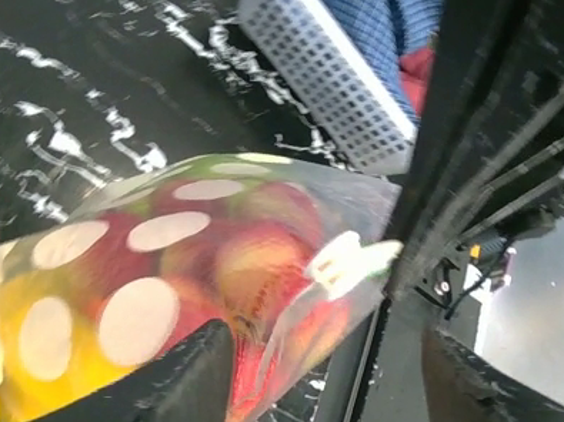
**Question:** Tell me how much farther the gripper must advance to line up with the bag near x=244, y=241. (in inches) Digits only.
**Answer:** 1.8

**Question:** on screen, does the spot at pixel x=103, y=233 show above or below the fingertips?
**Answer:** above

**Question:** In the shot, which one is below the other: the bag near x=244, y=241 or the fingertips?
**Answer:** the fingertips

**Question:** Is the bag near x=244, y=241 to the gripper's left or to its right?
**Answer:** left

